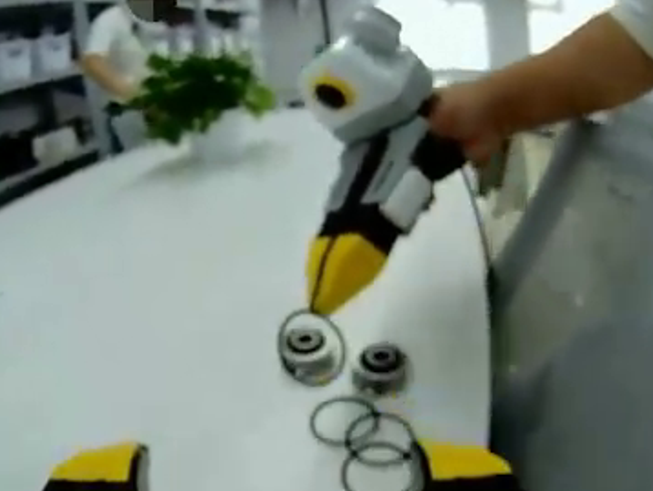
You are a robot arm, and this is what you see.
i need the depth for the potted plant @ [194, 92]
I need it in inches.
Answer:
About 31.5 in
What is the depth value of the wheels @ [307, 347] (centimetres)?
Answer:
About 27.7 cm
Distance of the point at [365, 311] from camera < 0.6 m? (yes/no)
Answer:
Yes
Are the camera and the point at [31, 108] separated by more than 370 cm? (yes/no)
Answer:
No
